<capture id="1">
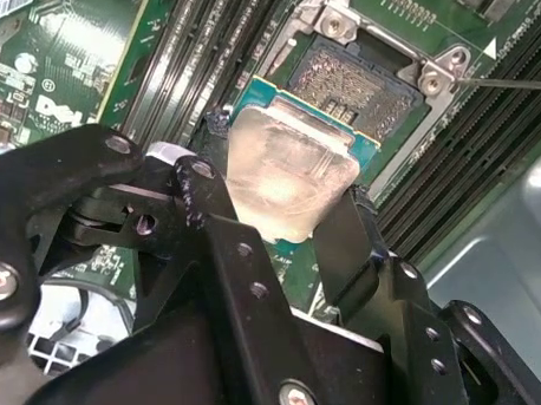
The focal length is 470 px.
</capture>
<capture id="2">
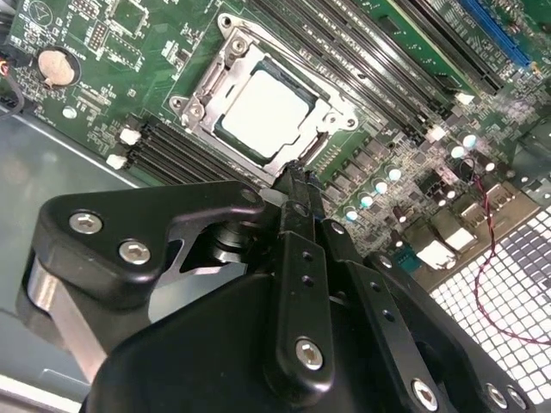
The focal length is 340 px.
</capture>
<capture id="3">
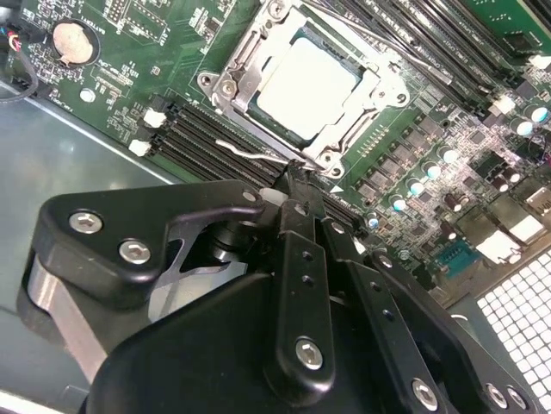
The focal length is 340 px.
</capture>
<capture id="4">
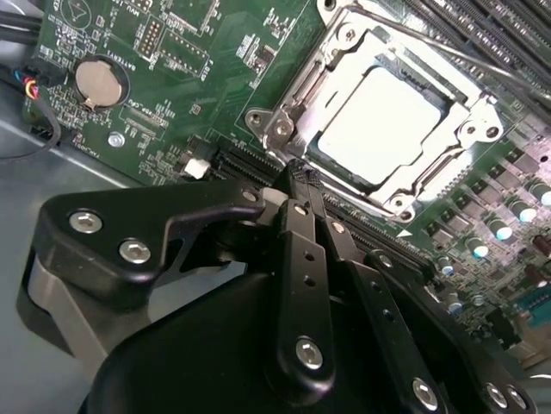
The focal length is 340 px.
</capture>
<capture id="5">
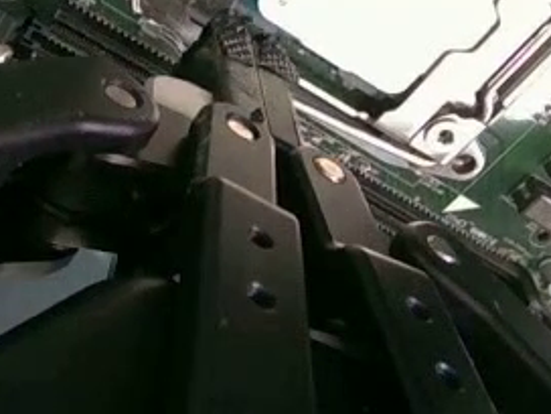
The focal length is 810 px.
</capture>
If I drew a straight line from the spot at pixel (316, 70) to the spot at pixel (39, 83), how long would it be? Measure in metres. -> From the spot at pixel (316, 70) to the spot at pixel (39, 83) it is 0.083 m.
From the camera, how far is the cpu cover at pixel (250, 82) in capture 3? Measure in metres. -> The distance from the camera to the cpu cover at pixel (250, 82) in capture 3 comes out to 0.181 m.
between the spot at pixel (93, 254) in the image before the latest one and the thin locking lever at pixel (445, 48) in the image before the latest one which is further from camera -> Looking at the spot at pixel (93, 254) in the image before the latest one and the thin locking lever at pixel (445, 48) in the image before the latest one, the one further back is the thin locking lever at pixel (445, 48) in the image before the latest one.
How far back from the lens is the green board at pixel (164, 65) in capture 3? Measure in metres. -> The photo places the green board at pixel (164, 65) in capture 3 at a depth of 0.185 m.
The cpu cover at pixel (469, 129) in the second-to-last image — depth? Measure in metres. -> The distance from the camera to the cpu cover at pixel (469, 129) in the second-to-last image comes out to 0.152 m.
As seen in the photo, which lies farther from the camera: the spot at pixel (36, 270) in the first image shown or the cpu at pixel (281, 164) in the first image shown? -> Between the spot at pixel (36, 270) in the first image shown and the cpu at pixel (281, 164) in the first image shown, the greater distance from the camera belongs to the cpu at pixel (281, 164) in the first image shown.
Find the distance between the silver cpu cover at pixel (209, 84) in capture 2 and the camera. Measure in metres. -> The depth of the silver cpu cover at pixel (209, 84) in capture 2 is 0.199 m.
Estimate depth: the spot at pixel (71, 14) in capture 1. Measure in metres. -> The depth at the spot at pixel (71, 14) in capture 1 is 0.171 m.
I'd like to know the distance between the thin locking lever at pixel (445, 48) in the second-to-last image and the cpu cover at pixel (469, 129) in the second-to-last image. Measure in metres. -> The thin locking lever at pixel (445, 48) in the second-to-last image and the cpu cover at pixel (469, 129) in the second-to-last image sit about 0.038 m from each other.
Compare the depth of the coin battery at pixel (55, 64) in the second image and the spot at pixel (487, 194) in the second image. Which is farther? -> In terms of distance to the camera, between the coin battery at pixel (55, 64) in the second image and the spot at pixel (487, 194) in the second image the larger belongs to the spot at pixel (487, 194) in the second image.
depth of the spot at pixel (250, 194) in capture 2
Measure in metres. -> The spot at pixel (250, 194) in capture 2 appears at a camera distance of 0.112 m.
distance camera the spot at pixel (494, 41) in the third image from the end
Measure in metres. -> The distance between the lens and the spot at pixel (494, 41) in the third image from the end is 0.172 m.
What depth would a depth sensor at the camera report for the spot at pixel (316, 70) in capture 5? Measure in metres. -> The photo places the spot at pixel (316, 70) in capture 5 at a depth of 0.172 m.
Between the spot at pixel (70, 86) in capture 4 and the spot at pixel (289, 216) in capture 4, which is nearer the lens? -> For the spot at pixel (289, 216) in capture 4 versus the spot at pixel (70, 86) in capture 4, closer to the camera is the spot at pixel (289, 216) in capture 4.
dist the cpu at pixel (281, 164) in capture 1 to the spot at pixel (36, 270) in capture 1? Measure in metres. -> The distance from the cpu at pixel (281, 164) in capture 1 to the spot at pixel (36, 270) in capture 1 is 0.089 m.
